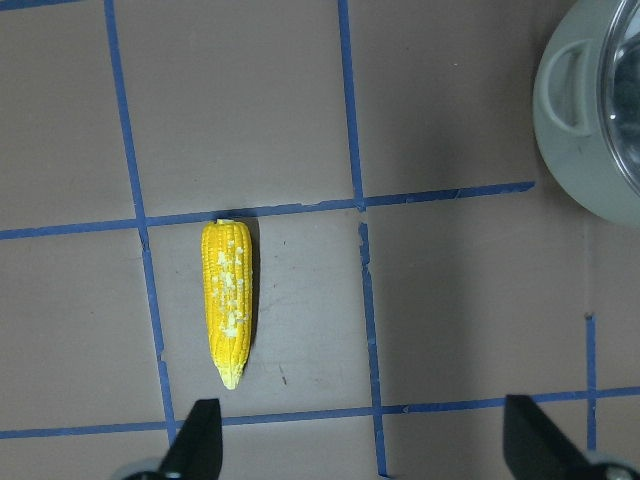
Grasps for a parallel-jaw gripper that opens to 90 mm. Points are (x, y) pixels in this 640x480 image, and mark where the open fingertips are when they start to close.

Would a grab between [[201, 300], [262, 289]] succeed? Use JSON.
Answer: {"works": true}

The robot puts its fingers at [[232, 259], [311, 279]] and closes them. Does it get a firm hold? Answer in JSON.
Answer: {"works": false, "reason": "finger_hits_object"}

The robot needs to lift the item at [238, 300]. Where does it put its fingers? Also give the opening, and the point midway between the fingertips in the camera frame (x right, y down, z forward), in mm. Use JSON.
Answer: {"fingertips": [[200, 304], [263, 306]], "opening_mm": 68, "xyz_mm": [-97, 68, 497]}

